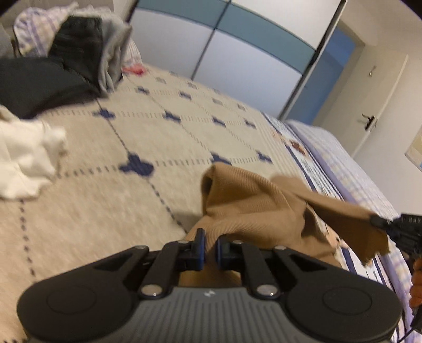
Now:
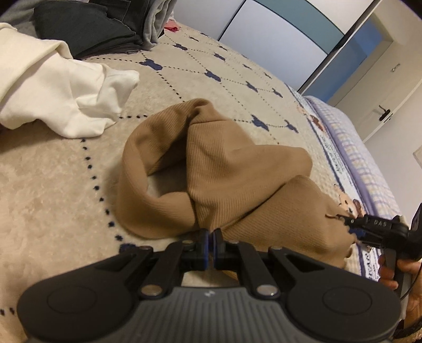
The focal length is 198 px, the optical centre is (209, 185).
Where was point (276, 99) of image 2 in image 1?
[247, 131]
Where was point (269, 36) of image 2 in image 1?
[242, 66]
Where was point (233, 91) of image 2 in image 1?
[194, 131]
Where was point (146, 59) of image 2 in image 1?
[100, 108]
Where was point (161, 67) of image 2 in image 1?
[113, 115]
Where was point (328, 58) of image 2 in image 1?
[304, 78]
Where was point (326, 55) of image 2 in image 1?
[301, 74]
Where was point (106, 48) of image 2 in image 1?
[61, 101]
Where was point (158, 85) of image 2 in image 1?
[104, 136]
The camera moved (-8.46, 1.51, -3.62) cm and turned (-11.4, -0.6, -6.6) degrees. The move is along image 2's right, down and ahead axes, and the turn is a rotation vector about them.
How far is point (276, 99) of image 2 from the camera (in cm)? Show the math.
In image 1: (247, 131)
Lens distortion: too large to triangulate
Depth by eye ≈ 72.3 cm
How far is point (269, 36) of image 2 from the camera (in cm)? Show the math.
In image 1: (242, 66)
Lens distortion: too large to triangulate
Depth by eye ≈ 124.2 cm
